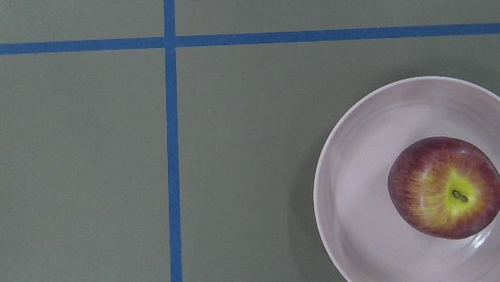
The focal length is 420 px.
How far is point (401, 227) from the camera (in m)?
0.368
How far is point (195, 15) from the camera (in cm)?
38.7
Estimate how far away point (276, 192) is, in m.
0.376
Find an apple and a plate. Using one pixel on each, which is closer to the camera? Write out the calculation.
Apple: at (445, 184), depth ≈ 30.4 cm
Plate: at (421, 277), depth ≈ 36.4 cm
Depths: 30.4 < 36.4
Answer: apple
